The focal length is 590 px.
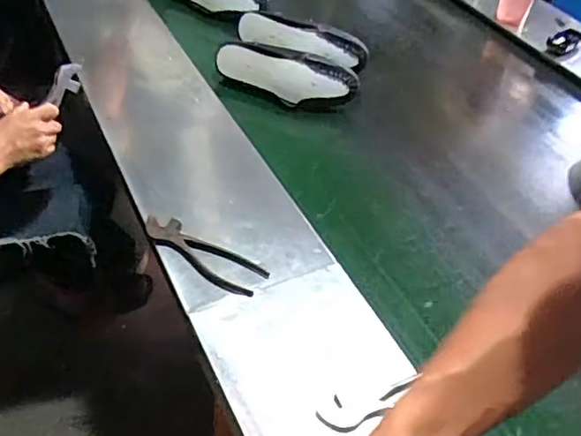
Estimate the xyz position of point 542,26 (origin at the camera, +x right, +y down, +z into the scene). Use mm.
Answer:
(612, -466, 1427)

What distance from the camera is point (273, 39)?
4.030 feet

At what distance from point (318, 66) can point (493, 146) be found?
0.455 meters

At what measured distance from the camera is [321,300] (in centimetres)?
78.2

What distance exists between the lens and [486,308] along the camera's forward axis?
404 mm

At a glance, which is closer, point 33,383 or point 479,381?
point 479,381

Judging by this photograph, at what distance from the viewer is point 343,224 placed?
950 millimetres

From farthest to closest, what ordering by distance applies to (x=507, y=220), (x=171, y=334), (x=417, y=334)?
(x=171, y=334), (x=507, y=220), (x=417, y=334)

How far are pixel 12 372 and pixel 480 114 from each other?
1265mm

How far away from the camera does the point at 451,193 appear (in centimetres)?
105.1

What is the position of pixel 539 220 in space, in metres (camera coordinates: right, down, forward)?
(0.430, 0.004, 1.013)

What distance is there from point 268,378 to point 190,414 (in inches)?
36.47

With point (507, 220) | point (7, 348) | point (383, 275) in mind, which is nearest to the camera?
point (383, 275)

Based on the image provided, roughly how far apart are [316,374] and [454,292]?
0.865ft

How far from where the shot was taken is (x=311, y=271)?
0.812 meters

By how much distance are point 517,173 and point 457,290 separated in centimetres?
37.0

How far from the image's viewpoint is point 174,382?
1.536m

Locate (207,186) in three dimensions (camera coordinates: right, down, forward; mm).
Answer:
(-129, -49, 915)

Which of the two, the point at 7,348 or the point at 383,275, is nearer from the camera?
the point at 383,275

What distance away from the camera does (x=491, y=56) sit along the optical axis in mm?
1452

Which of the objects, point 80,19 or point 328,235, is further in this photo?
point 80,19

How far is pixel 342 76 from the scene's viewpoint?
1119mm

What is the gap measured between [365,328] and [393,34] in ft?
2.976
